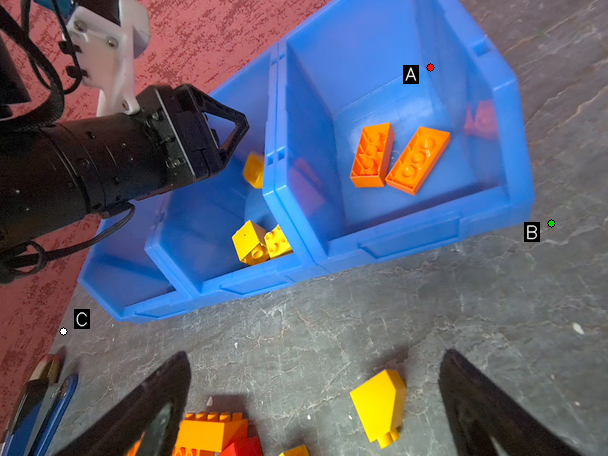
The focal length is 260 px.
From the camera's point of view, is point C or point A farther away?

Point C.

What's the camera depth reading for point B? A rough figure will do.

Its depth is about 18 centimeters.

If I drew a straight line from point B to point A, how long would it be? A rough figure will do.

Around 18 centimeters.

